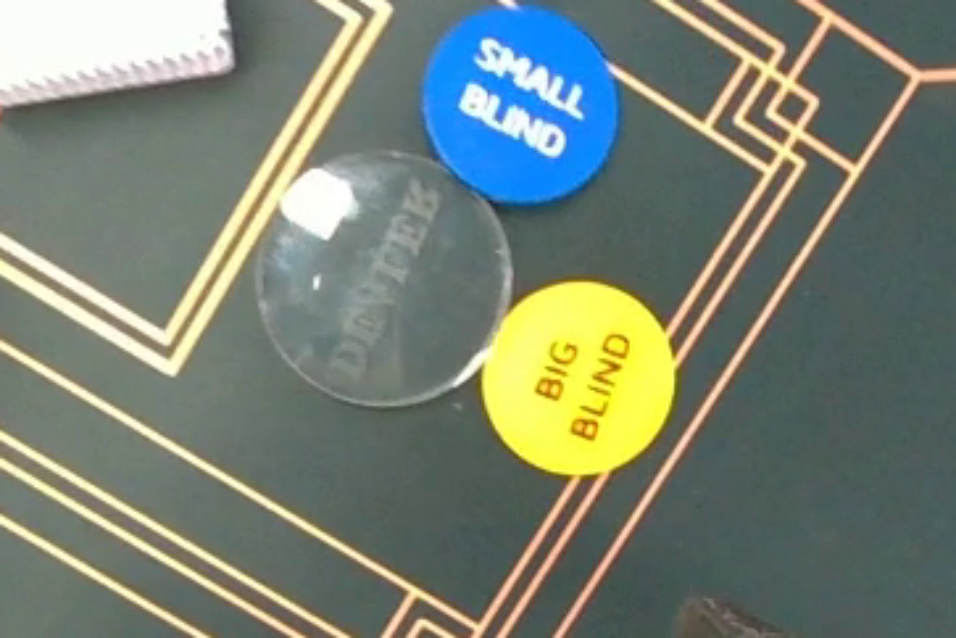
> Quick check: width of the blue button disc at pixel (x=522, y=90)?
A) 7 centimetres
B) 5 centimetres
B)
